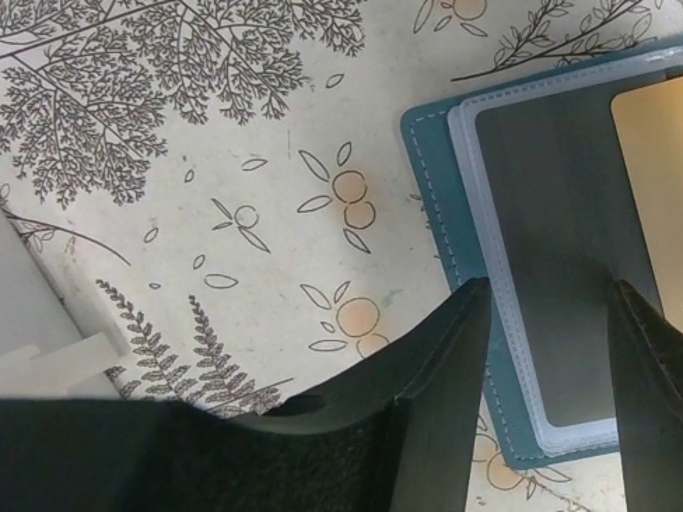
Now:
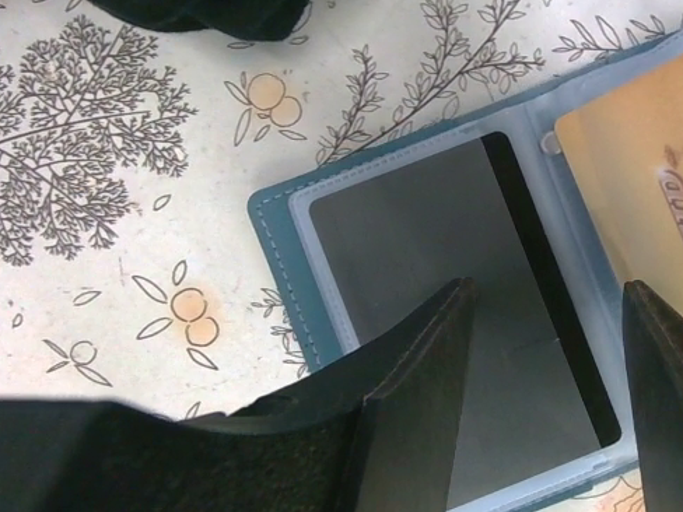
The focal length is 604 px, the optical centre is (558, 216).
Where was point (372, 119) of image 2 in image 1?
[558, 25]
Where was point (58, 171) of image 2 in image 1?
[237, 34]
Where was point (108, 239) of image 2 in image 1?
[279, 110]
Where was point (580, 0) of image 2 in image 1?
out of view
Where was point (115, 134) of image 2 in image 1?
[296, 4]
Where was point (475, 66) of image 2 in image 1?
out of view
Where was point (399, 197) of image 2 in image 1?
[580, 112]
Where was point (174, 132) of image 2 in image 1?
[354, 9]
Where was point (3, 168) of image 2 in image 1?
[186, 24]
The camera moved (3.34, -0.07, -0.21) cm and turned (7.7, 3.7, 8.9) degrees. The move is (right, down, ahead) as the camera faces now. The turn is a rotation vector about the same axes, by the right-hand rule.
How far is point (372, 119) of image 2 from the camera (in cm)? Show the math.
In image 1: (558, 25)
Lens distortion: small
Corrected for the turn = (558, 25) rotated by (-7.7, -3.7, -8.9) degrees = (497, 116)
Shift in x = 497 - 372 = 125 px
Pixels from centre = 497 - 558 = -61 px
Depth = (focal length * move right - pixels from centre * move ahead) / shift = (604 * 3.34 - (-61) * (-0.21)) / 125 = (2017.36 - 12.81) / 125 = 2004.55 / 125 = 16.0 cm
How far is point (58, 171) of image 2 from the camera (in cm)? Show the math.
In image 1: (237, 34)
Lens distortion: too large to triangulate
Depth ~ 15.9 cm
